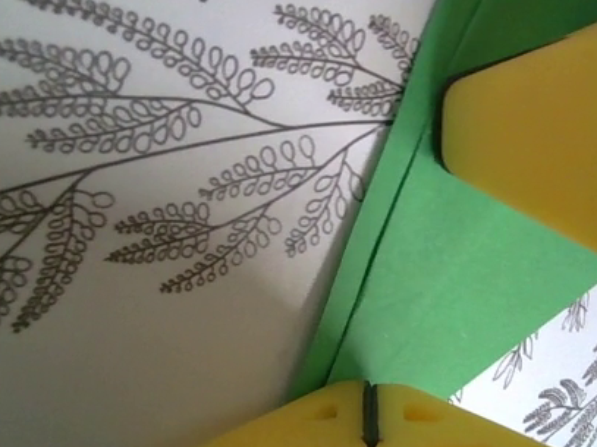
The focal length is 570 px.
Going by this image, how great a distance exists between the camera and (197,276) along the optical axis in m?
0.076

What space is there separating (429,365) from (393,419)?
1.21 inches

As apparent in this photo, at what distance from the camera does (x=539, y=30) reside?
0.103 m

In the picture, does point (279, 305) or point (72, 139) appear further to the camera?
point (279, 305)

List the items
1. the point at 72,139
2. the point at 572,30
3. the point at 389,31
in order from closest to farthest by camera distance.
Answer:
the point at 72,139
the point at 389,31
the point at 572,30

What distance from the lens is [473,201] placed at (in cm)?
10.2

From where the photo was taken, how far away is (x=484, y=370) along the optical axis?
115mm

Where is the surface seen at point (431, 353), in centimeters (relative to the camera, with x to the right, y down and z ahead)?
(2.5, 2.4, 10.5)

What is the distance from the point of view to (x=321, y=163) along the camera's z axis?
0.083m

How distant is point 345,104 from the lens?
0.273 ft

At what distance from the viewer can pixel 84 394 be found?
0.234 feet

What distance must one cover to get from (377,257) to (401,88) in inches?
1.07

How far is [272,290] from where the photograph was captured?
0.083 metres

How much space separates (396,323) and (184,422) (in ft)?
0.125

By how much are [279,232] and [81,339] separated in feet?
0.093

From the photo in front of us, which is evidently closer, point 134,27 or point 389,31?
point 134,27

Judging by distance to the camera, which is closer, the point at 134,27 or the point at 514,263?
the point at 134,27

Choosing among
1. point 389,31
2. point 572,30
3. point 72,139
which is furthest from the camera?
point 572,30

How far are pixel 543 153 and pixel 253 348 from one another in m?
0.049

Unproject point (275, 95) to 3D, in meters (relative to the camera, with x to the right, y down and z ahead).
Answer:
(-0.003, -0.017, 0.076)

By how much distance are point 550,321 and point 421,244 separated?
0.056m

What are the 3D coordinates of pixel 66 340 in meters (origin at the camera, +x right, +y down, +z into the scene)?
(-0.026, 0.013, 0.069)

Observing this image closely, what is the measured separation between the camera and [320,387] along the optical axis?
0.094m
